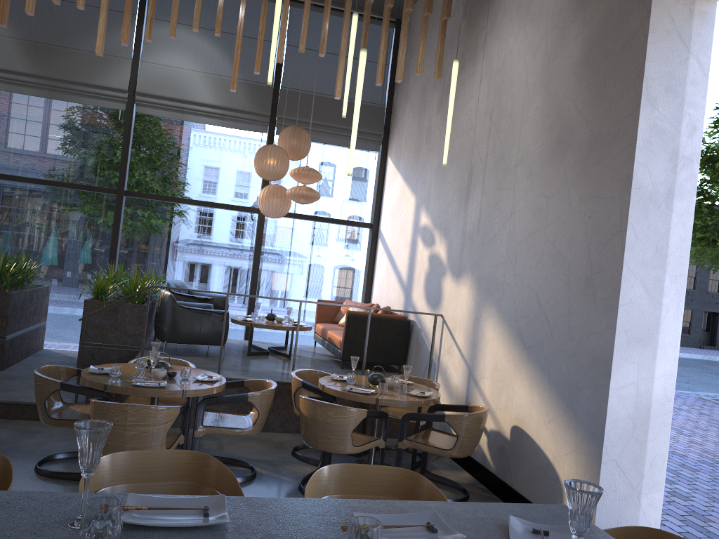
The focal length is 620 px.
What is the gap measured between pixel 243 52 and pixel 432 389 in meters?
6.25

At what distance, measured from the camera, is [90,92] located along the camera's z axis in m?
8.97

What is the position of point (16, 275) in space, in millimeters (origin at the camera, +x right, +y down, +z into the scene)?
(-4037, 70, 7328)

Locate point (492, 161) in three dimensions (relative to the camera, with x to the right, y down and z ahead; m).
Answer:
(1.31, -1.07, 6.13)

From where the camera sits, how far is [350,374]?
5596mm

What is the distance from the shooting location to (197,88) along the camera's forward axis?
930 centimetres

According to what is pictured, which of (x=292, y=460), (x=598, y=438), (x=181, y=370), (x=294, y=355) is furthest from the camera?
(x=294, y=355)

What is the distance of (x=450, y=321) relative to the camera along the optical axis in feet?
22.0

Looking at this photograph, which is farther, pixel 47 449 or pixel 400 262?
pixel 400 262

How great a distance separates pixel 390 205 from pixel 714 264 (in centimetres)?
890

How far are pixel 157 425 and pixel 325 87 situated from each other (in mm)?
7001

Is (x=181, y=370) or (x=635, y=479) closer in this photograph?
(x=635, y=479)

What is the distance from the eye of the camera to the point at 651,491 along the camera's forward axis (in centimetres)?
411

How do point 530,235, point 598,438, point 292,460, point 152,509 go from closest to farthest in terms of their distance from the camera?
point 152,509
point 598,438
point 530,235
point 292,460

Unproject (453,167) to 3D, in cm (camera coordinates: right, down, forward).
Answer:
(108, -117, 711)

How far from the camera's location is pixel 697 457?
7751mm

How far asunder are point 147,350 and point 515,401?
448cm

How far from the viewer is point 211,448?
5679 mm

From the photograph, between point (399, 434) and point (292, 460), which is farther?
point (292, 460)

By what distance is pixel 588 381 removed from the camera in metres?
4.25

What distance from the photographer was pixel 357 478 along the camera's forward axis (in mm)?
2246

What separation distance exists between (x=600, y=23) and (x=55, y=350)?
314 inches

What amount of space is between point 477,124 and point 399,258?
265 cm
